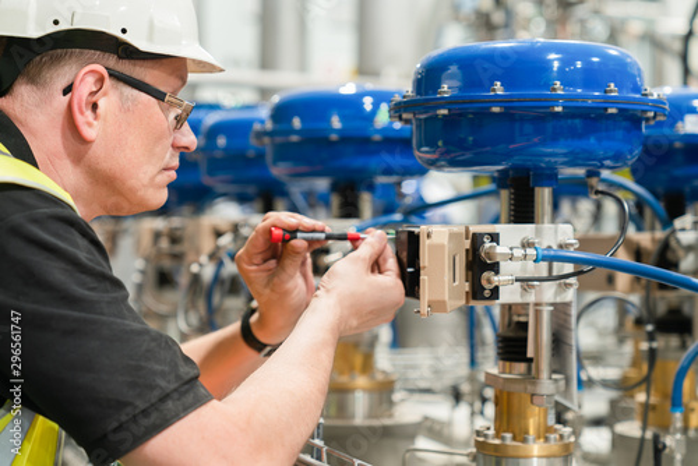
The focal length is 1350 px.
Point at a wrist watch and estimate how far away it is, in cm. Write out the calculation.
Location: (251, 338)
Endpoints: (242, 317), (268, 356)
Apparent size = √((268 - 242)² + (356 - 317)²) = 47 px
Real size ≈ 6.2 cm
Distance from the camera = focal length × real size / apparent size = 1350 × 6.2 / 47 = 178.1 cm
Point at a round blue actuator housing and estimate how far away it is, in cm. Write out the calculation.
Location: (528, 106)
Endpoints: (391, 109), (665, 103)
Apparent size = √((665 - 391)² + (109 - 103)²) = 274 px
Real size ≈ 32.9 cm
Distance from the camera = focal length × real size / apparent size = 1350 × 32.9 / 274 = 162.1 cm
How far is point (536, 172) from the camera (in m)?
1.68
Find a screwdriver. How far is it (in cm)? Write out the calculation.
Location: (313, 236)
Endpoints: (271, 235), (366, 236)
Apparent size = √((366 - 271)² + (236 - 235)²) = 95 px
Real size ≈ 11.6 cm
Distance from the camera = focal length × real size / apparent size = 1350 × 11.6 / 95 = 164.8 cm
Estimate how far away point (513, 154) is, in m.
1.63
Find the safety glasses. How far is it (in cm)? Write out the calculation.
Location: (151, 94)
Endpoints: (71, 83), (191, 109)
Apparent size = √((191 - 71)² + (109 - 83)²) = 123 px
Real size ≈ 14.4 cm
Distance from the camera = focal length × real size / apparent size = 1350 × 14.4 / 123 = 158.0 cm
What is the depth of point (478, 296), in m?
1.59
